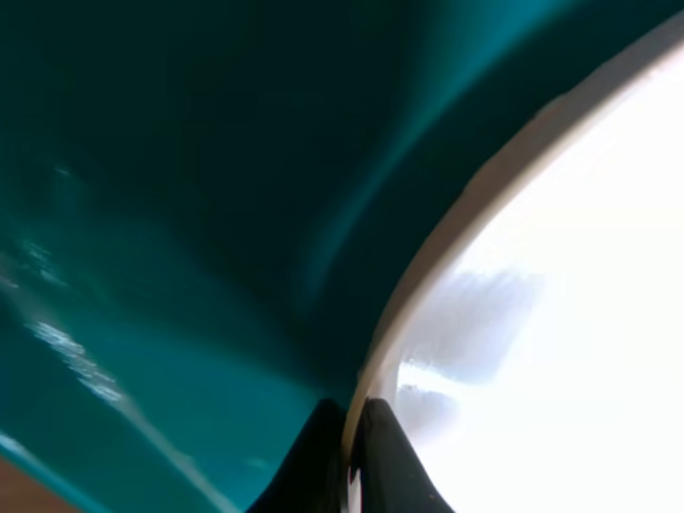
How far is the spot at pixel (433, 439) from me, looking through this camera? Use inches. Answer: That's 4.4 inches.
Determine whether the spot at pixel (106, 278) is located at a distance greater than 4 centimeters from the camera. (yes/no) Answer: yes
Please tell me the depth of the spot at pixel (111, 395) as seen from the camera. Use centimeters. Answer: About 10.7 centimeters.
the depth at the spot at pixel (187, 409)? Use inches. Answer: Roughly 4.3 inches.
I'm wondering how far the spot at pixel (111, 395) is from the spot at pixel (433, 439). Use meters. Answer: ~0.077 meters
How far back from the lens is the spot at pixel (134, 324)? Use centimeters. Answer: Close to 9.2 centimeters.
